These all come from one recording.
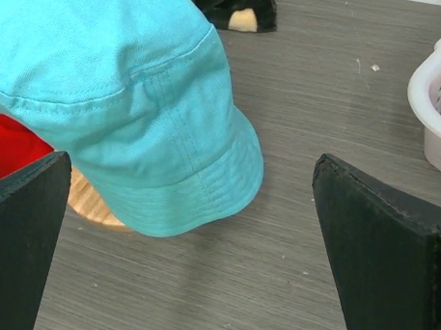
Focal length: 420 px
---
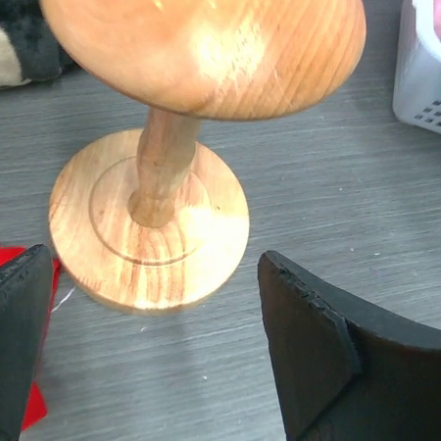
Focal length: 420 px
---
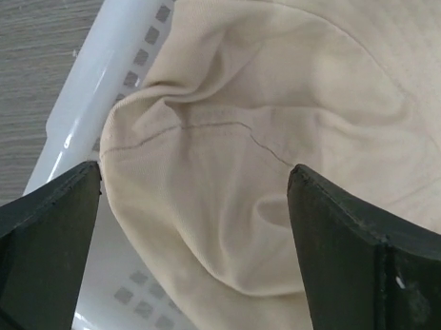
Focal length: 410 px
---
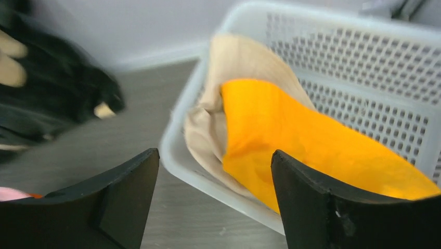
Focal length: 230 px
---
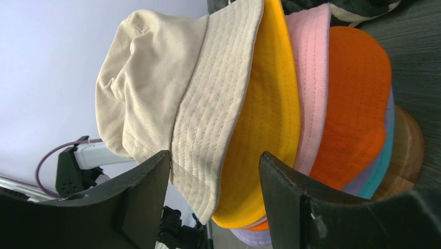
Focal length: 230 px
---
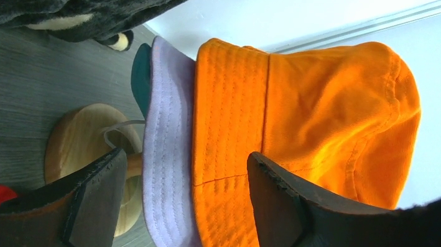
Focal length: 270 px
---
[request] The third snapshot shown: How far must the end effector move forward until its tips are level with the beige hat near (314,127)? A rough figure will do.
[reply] 39 mm
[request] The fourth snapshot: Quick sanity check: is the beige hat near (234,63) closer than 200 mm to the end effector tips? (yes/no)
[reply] yes
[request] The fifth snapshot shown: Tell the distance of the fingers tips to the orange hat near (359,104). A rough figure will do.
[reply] 117 mm
